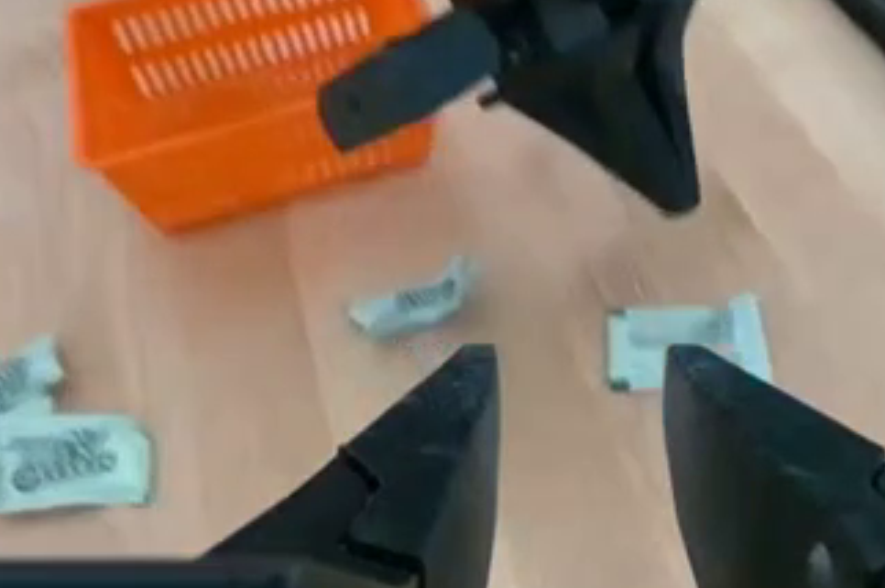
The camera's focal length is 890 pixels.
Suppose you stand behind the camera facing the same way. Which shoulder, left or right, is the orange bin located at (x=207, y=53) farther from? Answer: Right
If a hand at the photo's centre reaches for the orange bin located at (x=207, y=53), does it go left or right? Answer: Left
